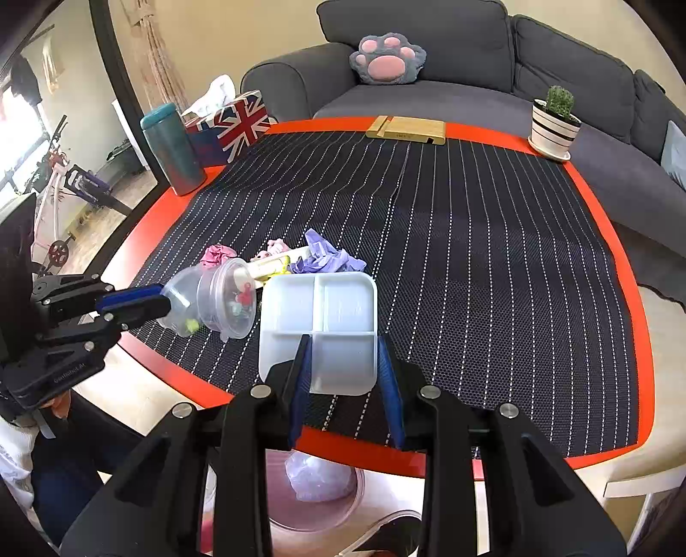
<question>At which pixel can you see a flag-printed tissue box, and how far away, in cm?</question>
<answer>column 233, row 124, 39.0 cm</answer>
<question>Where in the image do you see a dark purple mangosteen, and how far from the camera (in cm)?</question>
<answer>I can't spot any dark purple mangosteen.</answer>
